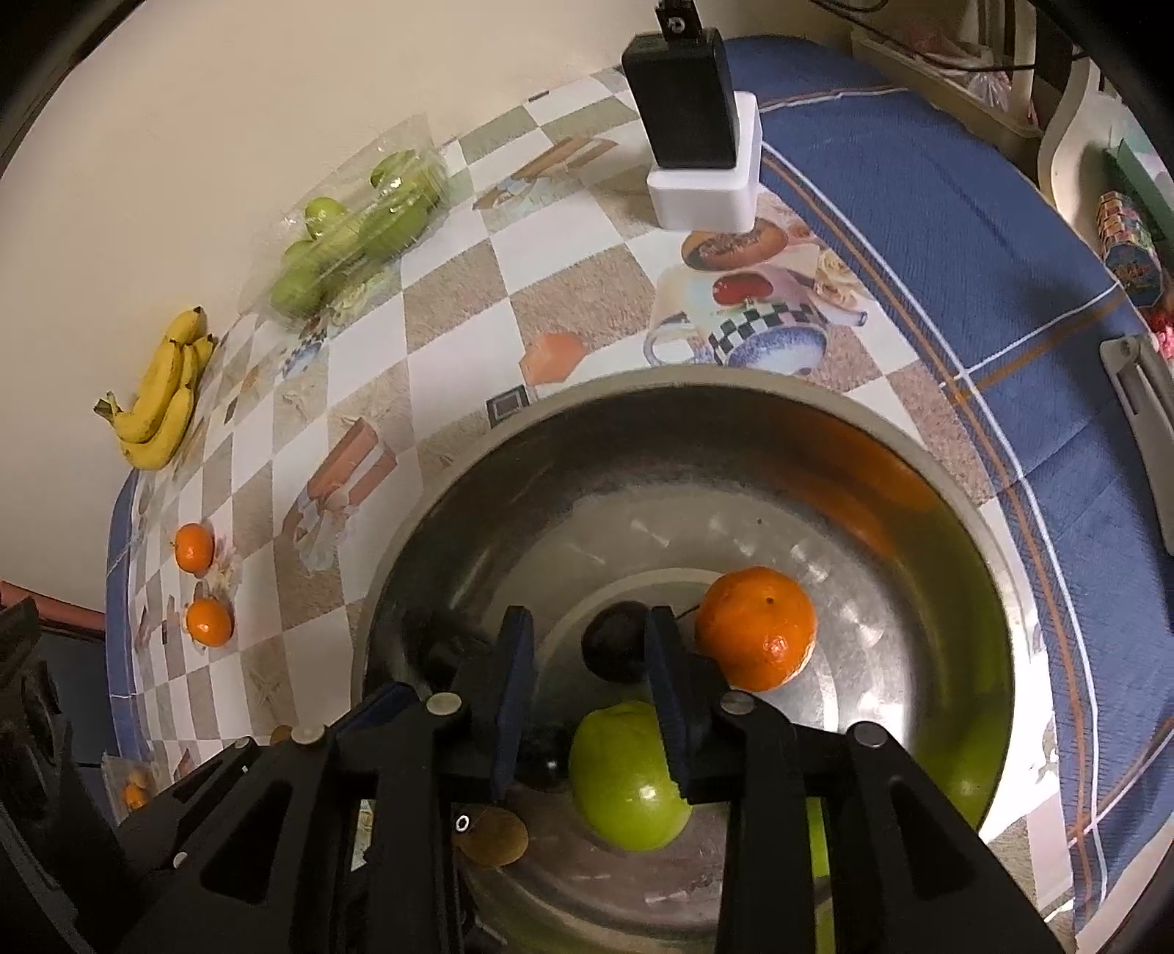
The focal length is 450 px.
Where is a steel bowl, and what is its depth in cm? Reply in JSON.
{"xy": [646, 485], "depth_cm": 16.1}
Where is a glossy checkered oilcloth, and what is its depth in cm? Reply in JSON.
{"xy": [540, 286], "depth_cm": 21.0}
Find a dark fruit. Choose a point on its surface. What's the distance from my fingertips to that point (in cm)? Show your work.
Where the fingertips would meet: pixel (588, 628), depth ≈ 12.9 cm
Dark fruit: pixel (613, 641), depth ≈ 13.8 cm
Ahead = object depth - fingertip depth = 13.8 - 12.9 = 0.9 cm
Right of the fingertips ≈ 0.8 cm
Down from the fingertips ≈ 0.7 cm
Straight-line distance = sqrt(ahead^2 + right^2 + down^2) = sqrt(0.9^2 + 0.8^2 + 0.7^2) = 1.4 cm
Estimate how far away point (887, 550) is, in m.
0.12
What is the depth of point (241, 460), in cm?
28.1
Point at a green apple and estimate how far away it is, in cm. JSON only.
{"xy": [625, 793], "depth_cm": 10.8}
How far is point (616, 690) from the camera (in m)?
0.15
